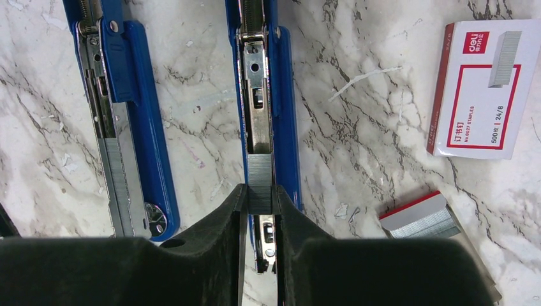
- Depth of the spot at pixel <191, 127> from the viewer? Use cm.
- 18.5 cm
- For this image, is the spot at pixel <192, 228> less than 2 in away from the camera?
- no
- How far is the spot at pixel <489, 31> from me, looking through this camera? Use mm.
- 131 mm
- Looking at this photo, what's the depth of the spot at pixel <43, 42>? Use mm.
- 187 mm
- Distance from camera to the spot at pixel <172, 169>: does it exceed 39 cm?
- no
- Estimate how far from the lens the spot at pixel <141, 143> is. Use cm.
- 18.3 cm
